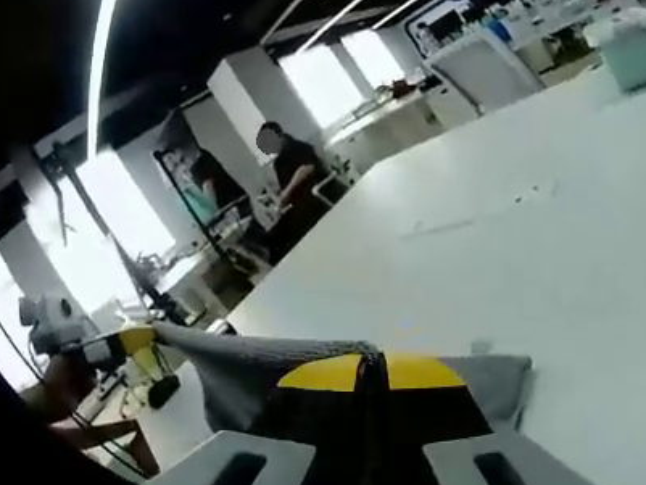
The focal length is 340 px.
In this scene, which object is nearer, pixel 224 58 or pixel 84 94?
pixel 84 94

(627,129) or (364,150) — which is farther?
(364,150)

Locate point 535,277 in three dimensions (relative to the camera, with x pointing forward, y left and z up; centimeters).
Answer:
(30.6, -22.0, -4.4)

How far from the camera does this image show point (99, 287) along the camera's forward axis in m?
3.686

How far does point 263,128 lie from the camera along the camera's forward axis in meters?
2.487

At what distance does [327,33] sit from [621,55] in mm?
5382

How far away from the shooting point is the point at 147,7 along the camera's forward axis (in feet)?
7.224

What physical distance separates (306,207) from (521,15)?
99.85 inches

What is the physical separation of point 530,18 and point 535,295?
3155 millimetres

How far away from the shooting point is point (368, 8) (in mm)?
4709

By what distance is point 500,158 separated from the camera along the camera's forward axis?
0.602m

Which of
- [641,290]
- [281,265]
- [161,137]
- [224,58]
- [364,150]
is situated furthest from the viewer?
[224,58]

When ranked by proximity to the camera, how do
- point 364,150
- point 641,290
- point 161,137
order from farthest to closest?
point 364,150
point 161,137
point 641,290

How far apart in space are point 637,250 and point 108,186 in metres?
4.941

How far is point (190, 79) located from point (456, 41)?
14.098 ft

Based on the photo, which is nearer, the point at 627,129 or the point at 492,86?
the point at 627,129

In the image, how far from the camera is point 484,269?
38.1 cm

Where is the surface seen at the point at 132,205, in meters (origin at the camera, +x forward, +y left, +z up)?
(4.070, 2.579, 0.415)

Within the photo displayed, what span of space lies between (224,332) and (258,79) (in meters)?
4.339

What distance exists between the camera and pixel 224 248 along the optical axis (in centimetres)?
231.7

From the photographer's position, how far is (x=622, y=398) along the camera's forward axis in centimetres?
14.6

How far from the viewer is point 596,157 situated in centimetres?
37.2

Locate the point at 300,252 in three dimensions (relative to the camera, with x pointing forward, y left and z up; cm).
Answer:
(92.6, 6.1, -2.7)
